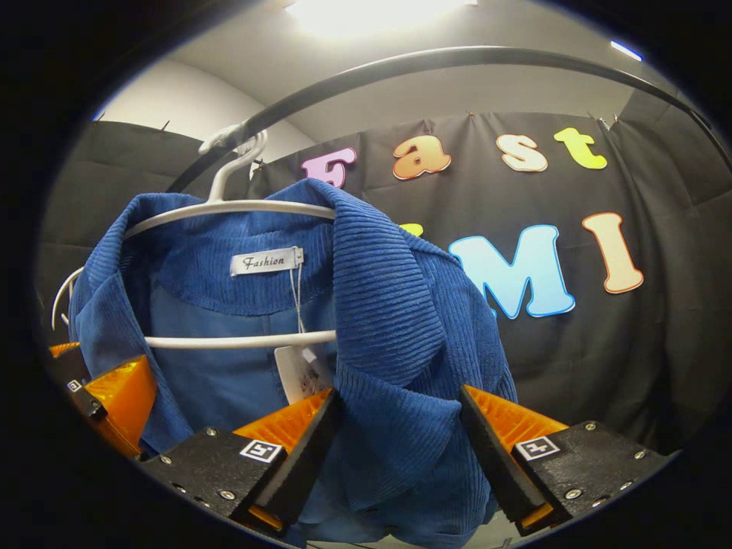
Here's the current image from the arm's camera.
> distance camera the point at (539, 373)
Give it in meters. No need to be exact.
Depth: 0.55 meters.
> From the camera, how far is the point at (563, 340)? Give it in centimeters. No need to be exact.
That's 53 centimeters.
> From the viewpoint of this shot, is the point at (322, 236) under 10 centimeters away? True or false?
False.
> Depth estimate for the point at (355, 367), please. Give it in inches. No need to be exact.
It's 5 inches away.
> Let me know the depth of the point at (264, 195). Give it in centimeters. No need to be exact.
It's roughly 116 centimeters from the lens.
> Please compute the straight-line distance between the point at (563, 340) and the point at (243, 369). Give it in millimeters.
~788 millimeters
